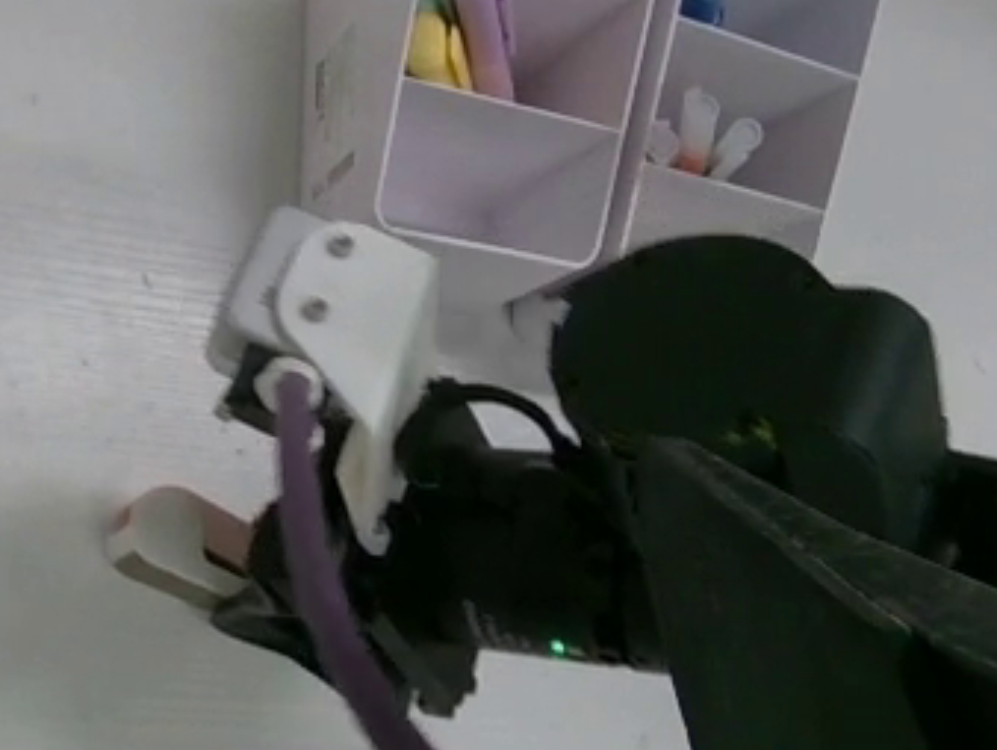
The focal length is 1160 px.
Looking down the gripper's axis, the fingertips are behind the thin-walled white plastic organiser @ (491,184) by 26.1 cm.
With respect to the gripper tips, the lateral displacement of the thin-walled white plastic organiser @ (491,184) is 7.1 cm right.
